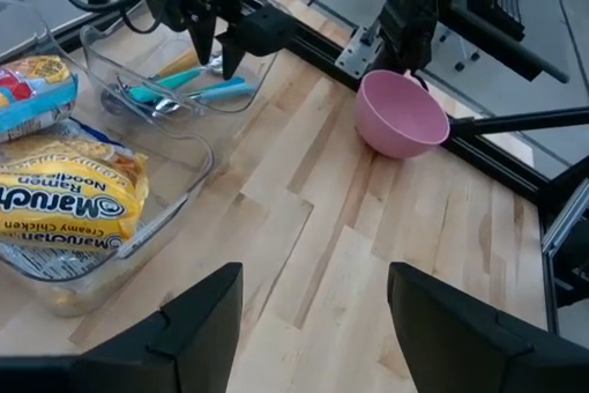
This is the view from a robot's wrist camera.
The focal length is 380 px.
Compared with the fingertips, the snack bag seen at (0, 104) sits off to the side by 219 millimetres left.
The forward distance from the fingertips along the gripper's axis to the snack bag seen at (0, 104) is 184 millimetres.
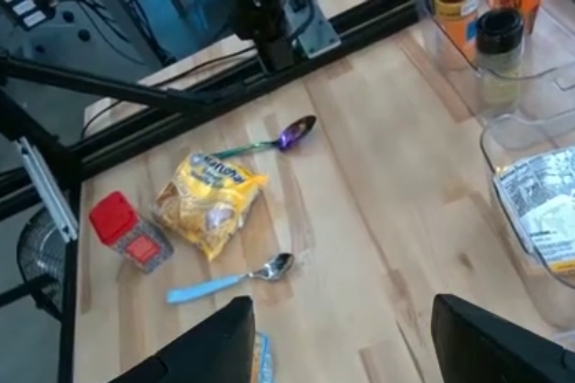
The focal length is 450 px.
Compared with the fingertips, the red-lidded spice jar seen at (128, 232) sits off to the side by 211 millimetres left.
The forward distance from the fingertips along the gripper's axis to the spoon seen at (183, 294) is 355 millimetres.
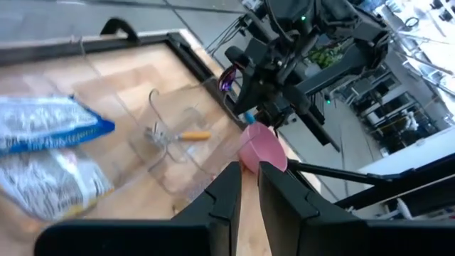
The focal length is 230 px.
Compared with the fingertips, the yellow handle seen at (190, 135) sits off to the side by 100 millimetres left.
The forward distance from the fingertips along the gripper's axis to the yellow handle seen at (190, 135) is 386 millimetres.
